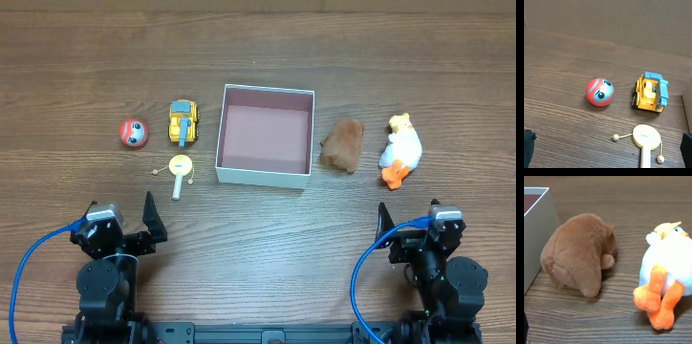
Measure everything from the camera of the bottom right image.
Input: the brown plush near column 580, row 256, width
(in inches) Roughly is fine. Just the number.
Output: 4
